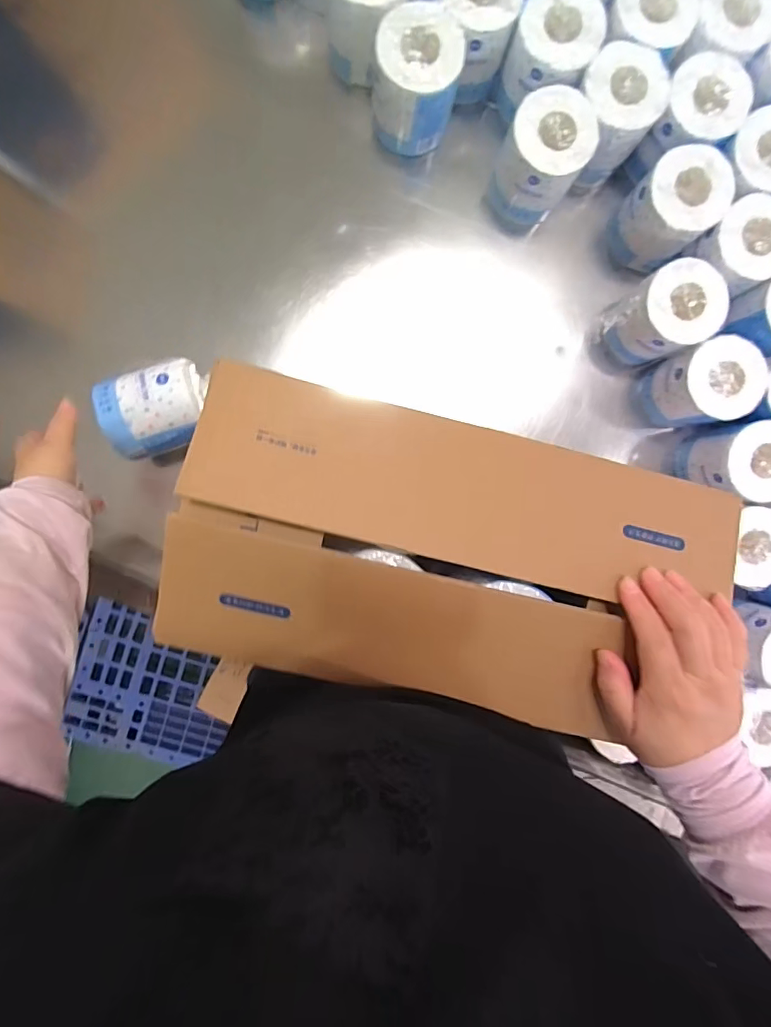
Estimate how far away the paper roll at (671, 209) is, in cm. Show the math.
Edge pixels: (720, 150), (617, 266)
Real size ~ 19.2 cm
Size in the image = sqrt((720 - 617)**2 + (266 - 150)**2) = 155 px
Focal length ~ 490 px
Distance from the camera = focal length * real size / size in the image = 490 * 19.2 / 155 = 60.7 cm
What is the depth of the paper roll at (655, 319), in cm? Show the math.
Edge pixels: (602, 351), (724, 280)
Real size ~ 17.6 cm
Size in the image = sqrt((724 - 602)**2 + (351 - 280)**2) = 141 px
Distance from the camera = focal length * real size / size in the image = 490 * 17.6 / 141 = 61.2 cm
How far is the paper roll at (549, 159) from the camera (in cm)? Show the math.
Edge pixels: (582, 94), (495, 218)
Real size ~ 18.8 cm
Size in the image = sqrt((582 - 495)**2 + (218 - 94)**2) = 151 px
Distance from the camera = focal length * real size / size in the image = 490 * 18.8 / 151 = 61.0 cm
